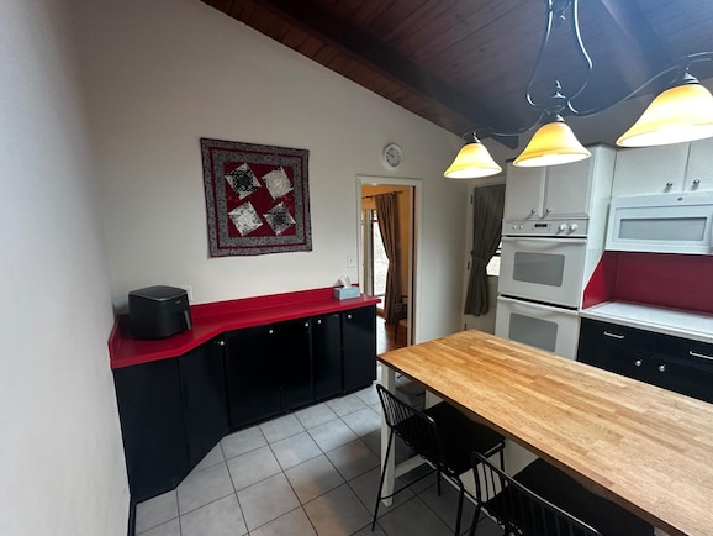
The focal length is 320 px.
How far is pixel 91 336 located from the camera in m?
1.32

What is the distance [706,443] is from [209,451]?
2528 mm

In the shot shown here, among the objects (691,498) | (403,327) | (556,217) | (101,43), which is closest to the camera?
(691,498)

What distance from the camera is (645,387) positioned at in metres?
1.39

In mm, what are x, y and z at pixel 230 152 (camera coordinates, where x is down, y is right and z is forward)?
(-871, -961, 2433)

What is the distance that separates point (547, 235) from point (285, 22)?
253cm

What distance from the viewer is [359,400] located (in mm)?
2838

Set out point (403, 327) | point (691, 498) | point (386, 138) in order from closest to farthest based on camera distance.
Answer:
point (691, 498) → point (386, 138) → point (403, 327)

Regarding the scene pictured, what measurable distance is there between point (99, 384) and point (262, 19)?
8.33 ft

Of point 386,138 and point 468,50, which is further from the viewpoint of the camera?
point 386,138

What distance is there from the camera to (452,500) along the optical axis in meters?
1.80

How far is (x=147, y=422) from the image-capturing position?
5.81ft

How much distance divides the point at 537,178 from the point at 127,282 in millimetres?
3221

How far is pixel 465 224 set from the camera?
3952 millimetres

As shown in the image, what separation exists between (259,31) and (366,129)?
1148mm

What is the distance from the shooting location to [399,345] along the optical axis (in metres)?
4.23

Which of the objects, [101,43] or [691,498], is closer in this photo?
[691,498]

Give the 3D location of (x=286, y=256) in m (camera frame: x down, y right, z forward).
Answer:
(-0.10, -0.61, 2.78)

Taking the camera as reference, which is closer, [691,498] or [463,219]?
[691,498]

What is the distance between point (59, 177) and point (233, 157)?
1.39 metres

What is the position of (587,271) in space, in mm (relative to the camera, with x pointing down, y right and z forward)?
(27, 1728, 2460)

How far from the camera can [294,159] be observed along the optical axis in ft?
8.92

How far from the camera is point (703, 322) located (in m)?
2.12
